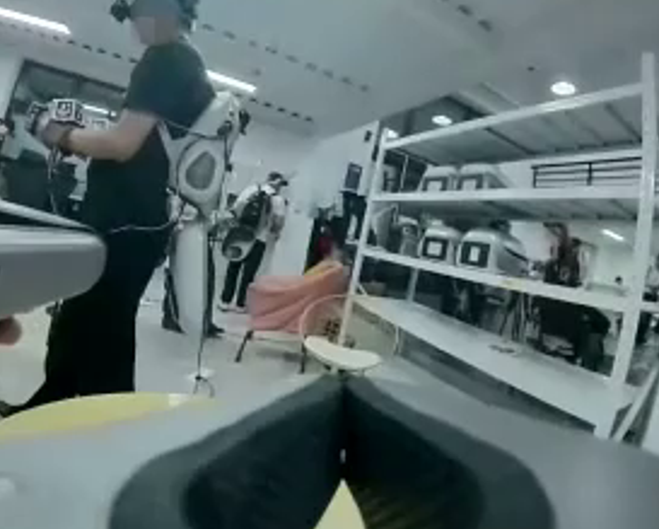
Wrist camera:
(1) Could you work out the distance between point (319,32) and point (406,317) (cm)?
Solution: ~260.1 cm
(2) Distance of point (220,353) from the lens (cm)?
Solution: ~283.9 cm
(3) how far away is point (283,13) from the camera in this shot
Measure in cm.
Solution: ~266.8 cm
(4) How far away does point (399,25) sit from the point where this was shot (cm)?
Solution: ~253.9 cm
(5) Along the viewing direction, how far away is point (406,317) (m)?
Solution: ~2.445 m
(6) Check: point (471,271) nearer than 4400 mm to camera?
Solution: yes
